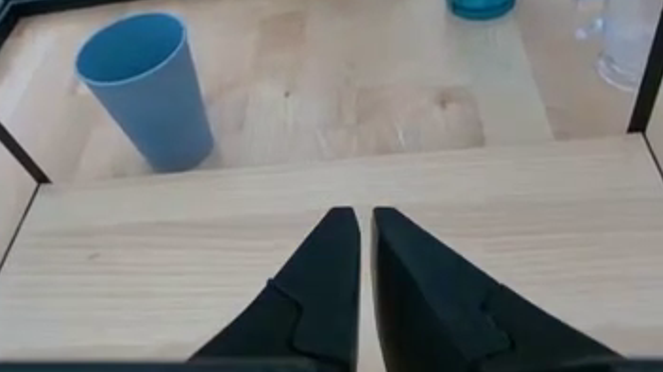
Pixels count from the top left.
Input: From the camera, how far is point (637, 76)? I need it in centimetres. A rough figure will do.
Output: 45 cm
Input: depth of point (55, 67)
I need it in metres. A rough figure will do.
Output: 0.61 m
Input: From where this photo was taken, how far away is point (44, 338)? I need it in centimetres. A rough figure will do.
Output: 35 cm
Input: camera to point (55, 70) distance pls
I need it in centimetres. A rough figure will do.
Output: 60 cm
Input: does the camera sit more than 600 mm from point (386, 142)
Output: No
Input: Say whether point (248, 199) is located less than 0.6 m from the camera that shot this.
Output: Yes
